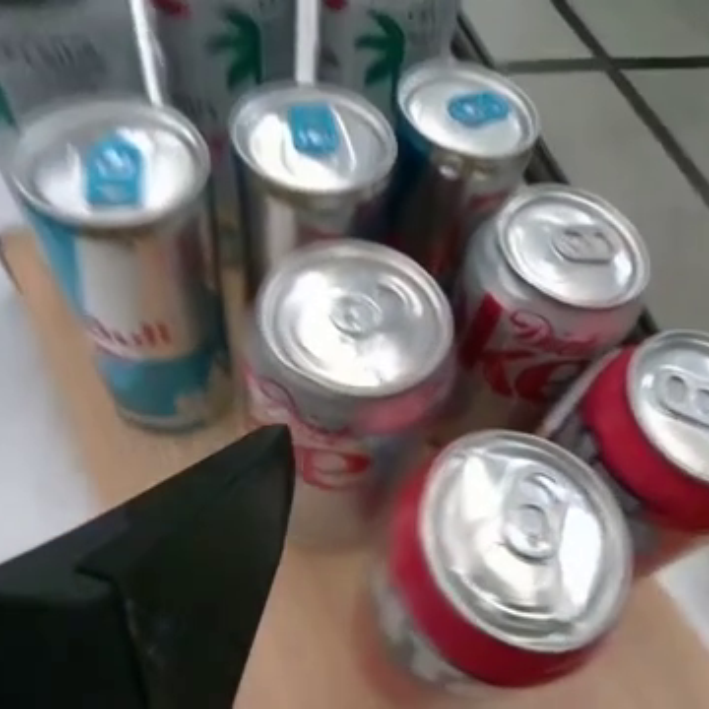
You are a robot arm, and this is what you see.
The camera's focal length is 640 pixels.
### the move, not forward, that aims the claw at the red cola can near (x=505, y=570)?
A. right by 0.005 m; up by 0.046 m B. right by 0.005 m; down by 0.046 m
B

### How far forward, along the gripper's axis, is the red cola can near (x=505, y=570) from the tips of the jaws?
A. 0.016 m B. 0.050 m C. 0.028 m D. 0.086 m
C

